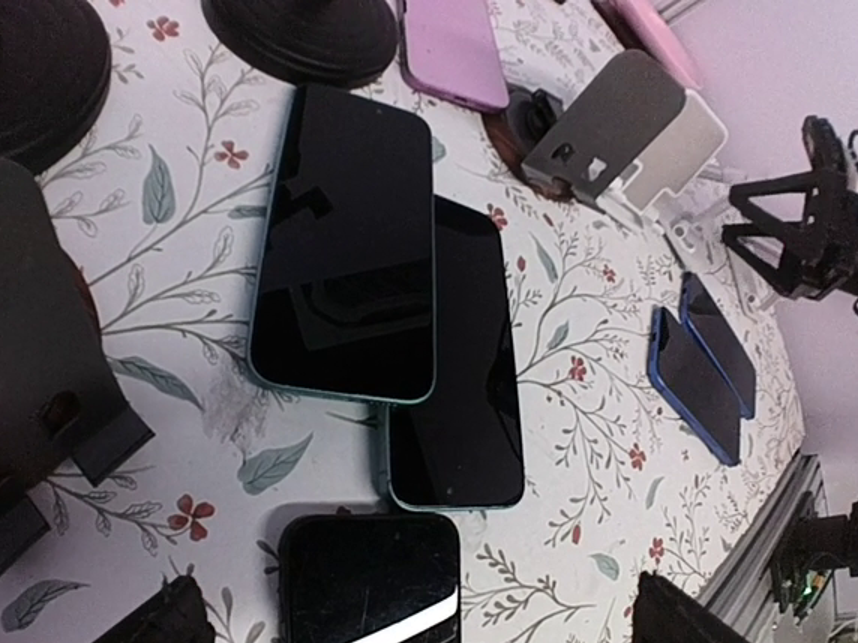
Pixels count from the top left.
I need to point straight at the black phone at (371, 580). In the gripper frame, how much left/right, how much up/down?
Go 17 mm left and 57 mm down.
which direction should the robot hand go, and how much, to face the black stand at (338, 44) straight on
About 41 mm left and 131 mm up.
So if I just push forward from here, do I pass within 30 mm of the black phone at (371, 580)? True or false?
False
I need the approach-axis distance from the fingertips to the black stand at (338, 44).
Close to 203 mm.
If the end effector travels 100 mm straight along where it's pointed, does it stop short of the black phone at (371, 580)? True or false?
False
